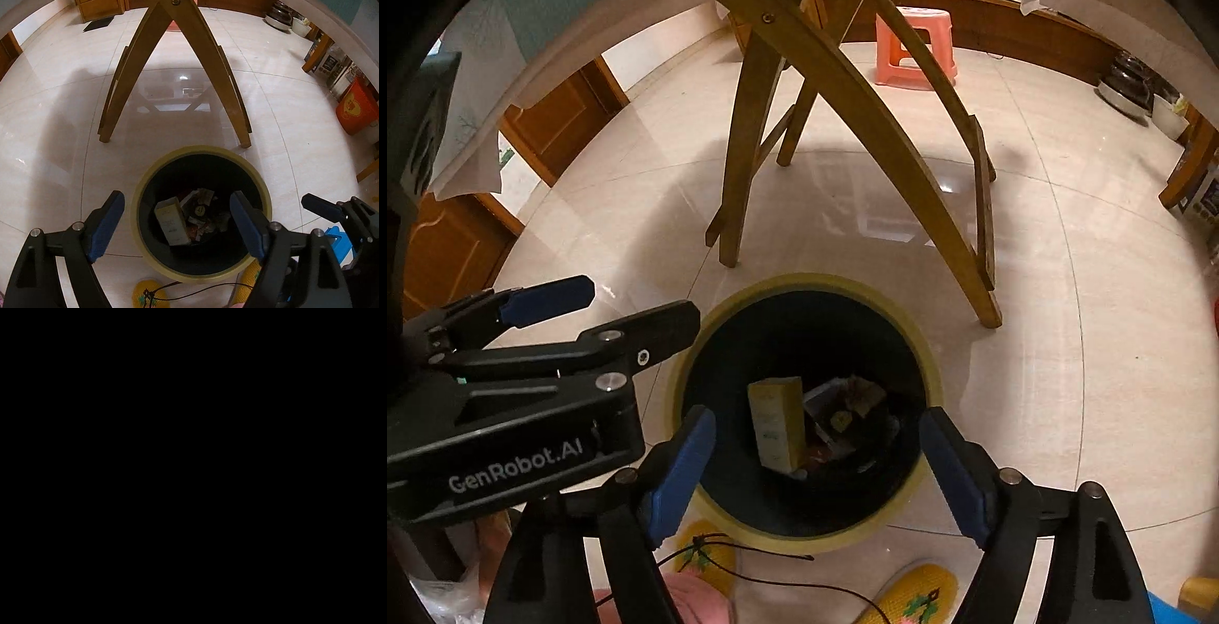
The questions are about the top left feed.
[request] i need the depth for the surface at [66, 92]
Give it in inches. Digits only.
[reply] 24.5
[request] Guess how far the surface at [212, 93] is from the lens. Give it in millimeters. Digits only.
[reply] 663
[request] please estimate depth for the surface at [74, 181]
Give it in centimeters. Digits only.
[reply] 47.6
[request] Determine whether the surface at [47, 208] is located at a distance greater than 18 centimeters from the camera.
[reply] Yes
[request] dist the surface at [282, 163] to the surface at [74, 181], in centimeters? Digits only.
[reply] 76.5
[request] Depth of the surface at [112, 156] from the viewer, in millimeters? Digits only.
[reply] 528
